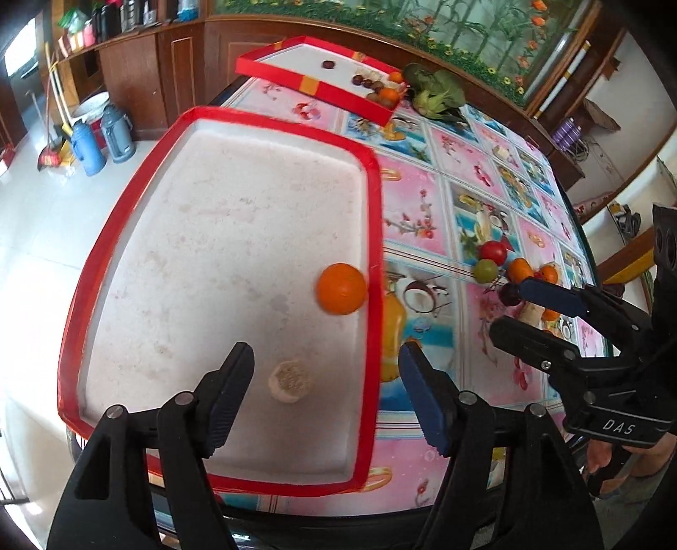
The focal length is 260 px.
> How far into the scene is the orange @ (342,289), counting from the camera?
168 millimetres.
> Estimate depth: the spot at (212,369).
148 millimetres.
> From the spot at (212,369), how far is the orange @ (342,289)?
99 millimetres.
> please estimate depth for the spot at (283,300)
181 millimetres.
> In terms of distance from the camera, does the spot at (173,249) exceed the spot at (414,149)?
No.
